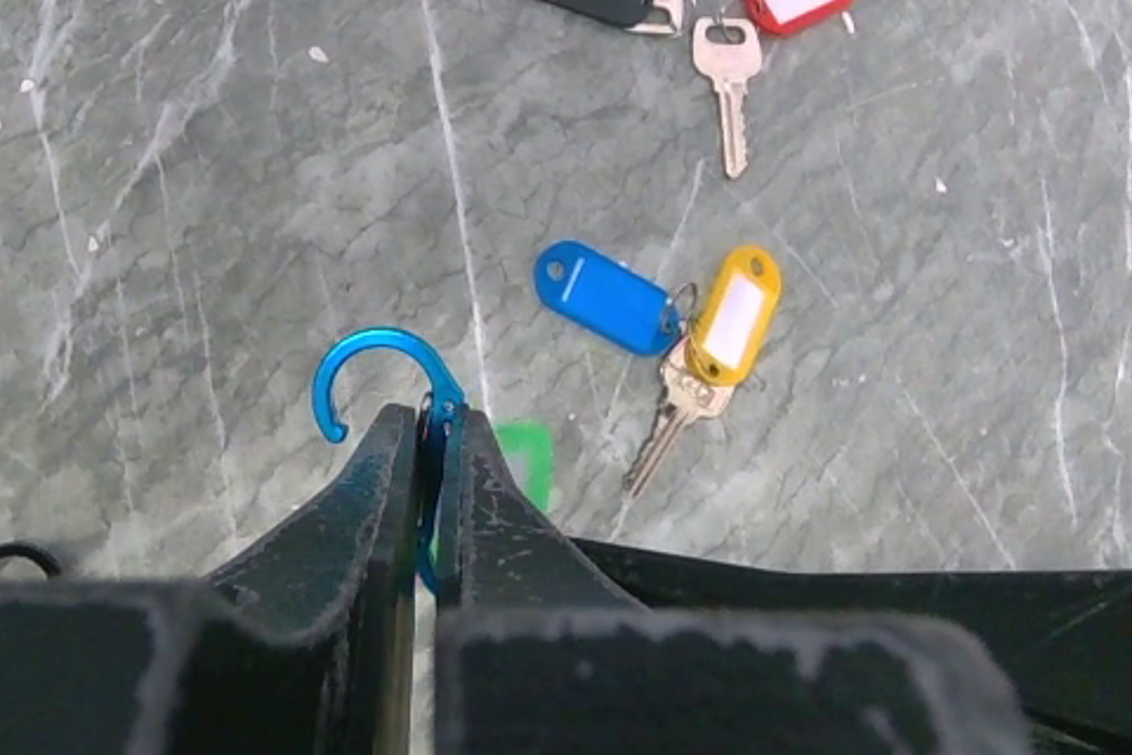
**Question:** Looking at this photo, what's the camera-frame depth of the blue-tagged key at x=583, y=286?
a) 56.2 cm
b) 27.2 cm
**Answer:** b

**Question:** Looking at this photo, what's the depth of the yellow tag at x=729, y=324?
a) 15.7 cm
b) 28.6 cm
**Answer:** b

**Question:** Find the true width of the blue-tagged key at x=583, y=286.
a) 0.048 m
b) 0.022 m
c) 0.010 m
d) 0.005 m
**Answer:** b

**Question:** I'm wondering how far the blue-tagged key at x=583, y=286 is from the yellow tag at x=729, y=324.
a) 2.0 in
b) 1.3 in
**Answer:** a

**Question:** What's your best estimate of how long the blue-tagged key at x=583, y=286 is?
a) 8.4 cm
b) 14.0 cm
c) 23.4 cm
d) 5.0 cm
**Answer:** d

